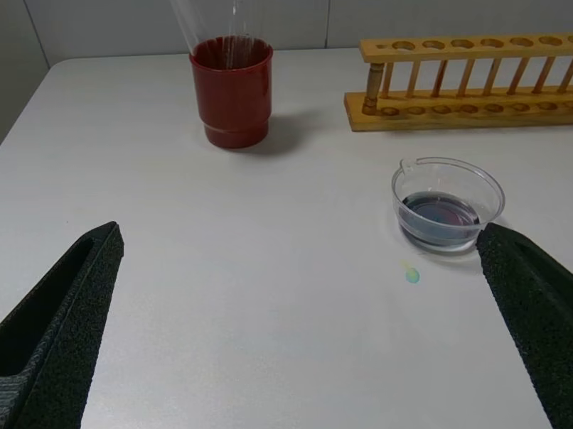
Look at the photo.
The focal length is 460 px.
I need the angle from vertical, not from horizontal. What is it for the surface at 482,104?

89 degrees.

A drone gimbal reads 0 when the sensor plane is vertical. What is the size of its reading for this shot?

43 degrees.

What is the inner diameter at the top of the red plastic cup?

7.0 cm.

